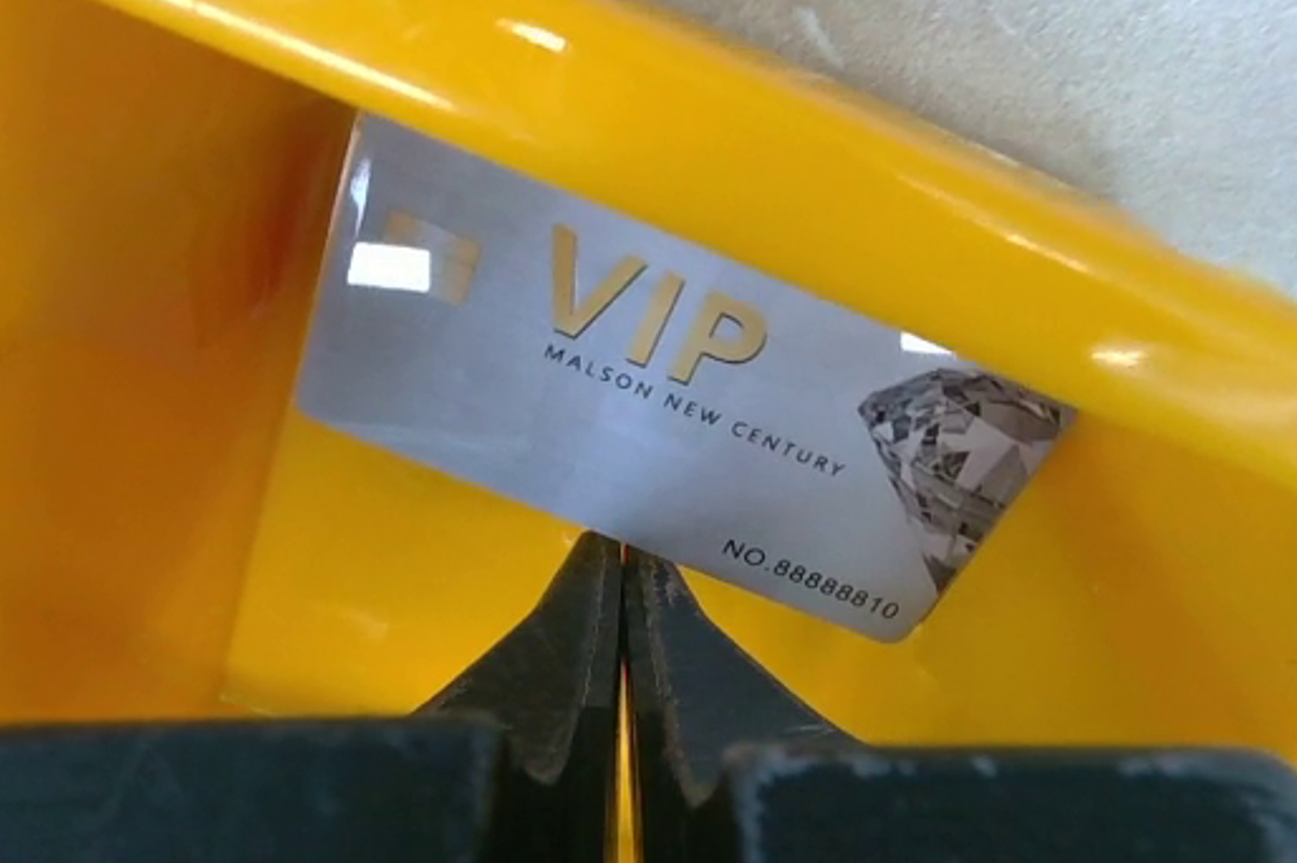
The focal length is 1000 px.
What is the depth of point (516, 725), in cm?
7.8
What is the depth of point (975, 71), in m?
0.123
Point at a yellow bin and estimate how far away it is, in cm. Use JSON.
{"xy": [99, 36], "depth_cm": 7.1}
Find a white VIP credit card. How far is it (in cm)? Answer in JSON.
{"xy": [516, 334], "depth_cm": 11.6}
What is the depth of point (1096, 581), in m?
0.101
